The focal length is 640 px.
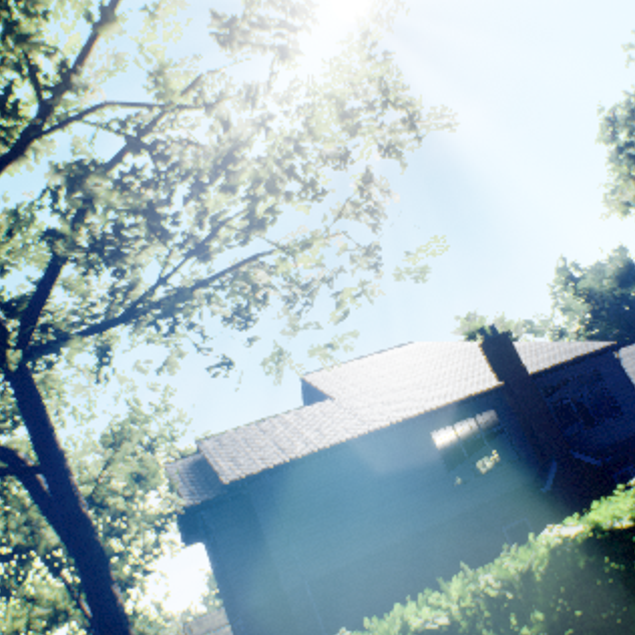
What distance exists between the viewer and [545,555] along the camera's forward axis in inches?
384

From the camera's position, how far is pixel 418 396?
2257 centimetres

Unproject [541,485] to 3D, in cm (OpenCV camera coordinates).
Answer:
(742, 552, 2027)

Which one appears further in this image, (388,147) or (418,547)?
(418,547)

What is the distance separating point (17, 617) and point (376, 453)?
4175cm

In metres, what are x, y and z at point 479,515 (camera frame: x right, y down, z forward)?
(5.31, 6.41, 20.17)

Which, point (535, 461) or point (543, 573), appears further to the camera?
point (535, 461)

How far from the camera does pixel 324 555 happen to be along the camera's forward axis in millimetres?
18716

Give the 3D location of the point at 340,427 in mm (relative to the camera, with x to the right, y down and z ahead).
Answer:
(898, 3661, 21297)

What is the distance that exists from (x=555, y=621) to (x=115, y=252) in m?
8.68

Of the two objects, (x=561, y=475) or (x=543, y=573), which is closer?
(x=543, y=573)

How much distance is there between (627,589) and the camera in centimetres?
965

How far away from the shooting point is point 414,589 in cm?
1869

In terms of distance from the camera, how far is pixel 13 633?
49.5 meters

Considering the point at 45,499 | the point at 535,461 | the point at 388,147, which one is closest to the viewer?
the point at 45,499

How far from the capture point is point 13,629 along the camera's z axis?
49.5m

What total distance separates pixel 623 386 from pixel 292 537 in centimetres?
1406

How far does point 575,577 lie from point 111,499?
9079 millimetres

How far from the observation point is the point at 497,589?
9229 mm

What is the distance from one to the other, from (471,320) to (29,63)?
2474 inches

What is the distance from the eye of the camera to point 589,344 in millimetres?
24666

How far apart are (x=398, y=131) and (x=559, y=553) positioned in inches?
327

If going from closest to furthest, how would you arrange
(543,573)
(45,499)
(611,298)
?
(543,573) → (45,499) → (611,298)
